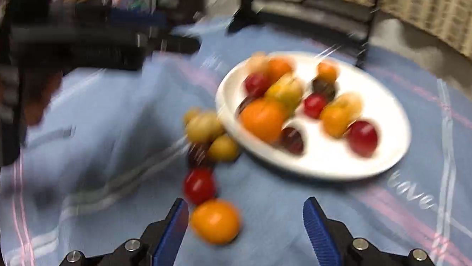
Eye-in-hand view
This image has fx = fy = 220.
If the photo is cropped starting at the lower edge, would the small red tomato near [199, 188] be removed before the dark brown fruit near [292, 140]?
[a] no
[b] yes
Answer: [b] yes
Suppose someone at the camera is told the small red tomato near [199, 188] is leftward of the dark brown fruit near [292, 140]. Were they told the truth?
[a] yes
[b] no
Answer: [a] yes
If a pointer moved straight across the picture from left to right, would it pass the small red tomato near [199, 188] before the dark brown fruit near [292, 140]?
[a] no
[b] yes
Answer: [b] yes
